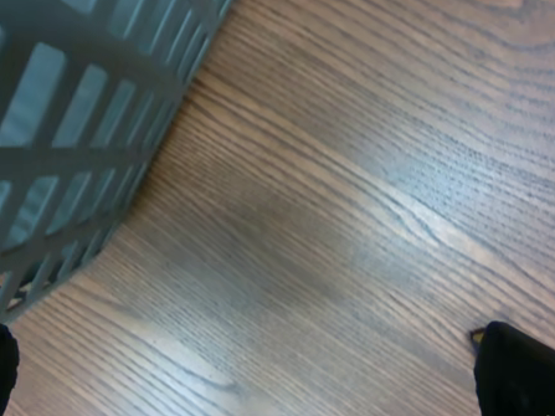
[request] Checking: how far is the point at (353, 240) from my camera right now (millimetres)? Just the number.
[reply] 251
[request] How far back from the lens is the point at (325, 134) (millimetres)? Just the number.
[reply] 246
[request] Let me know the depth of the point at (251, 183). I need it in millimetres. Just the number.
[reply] 252
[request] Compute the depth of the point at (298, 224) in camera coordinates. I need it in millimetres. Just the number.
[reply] 252
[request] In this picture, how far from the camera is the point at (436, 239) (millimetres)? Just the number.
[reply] 247
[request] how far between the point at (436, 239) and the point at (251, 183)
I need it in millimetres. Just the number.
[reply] 114
